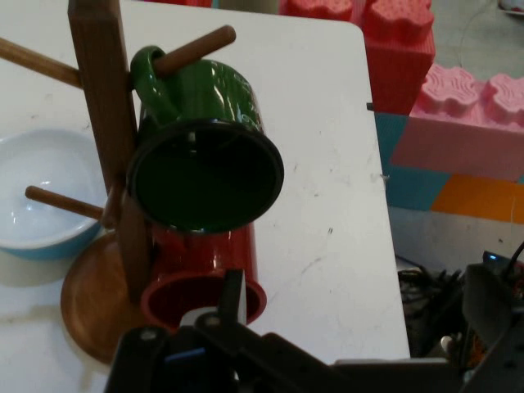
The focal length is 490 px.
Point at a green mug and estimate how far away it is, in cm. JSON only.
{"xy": [206, 173], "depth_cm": 33.4}
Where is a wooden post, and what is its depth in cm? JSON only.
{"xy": [95, 20], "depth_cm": 22.5}
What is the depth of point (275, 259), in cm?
51.7
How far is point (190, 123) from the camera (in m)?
0.255
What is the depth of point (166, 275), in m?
0.360
